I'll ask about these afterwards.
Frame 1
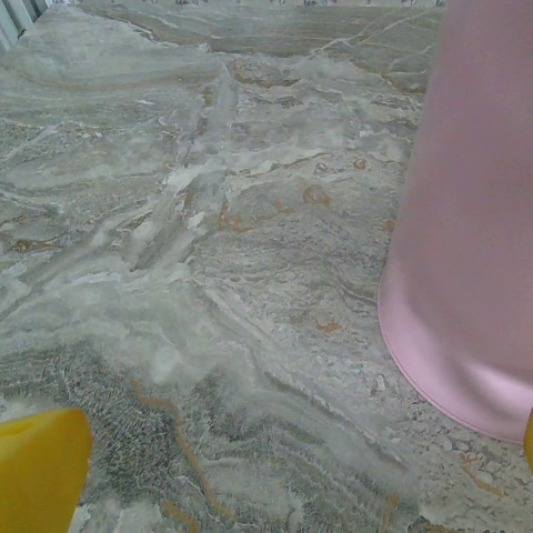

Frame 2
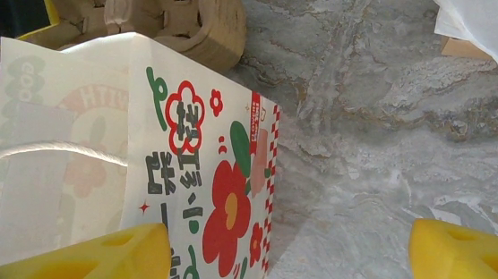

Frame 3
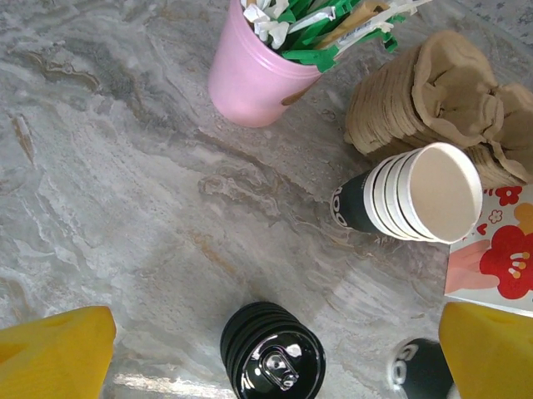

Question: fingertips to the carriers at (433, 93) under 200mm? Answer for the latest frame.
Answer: No

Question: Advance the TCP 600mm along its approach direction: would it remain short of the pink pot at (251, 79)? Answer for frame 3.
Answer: No

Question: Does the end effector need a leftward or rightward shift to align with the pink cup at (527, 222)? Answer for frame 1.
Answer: Right

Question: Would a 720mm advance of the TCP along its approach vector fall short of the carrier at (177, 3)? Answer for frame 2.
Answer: No

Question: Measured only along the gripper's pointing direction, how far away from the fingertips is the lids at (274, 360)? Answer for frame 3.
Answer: 145mm

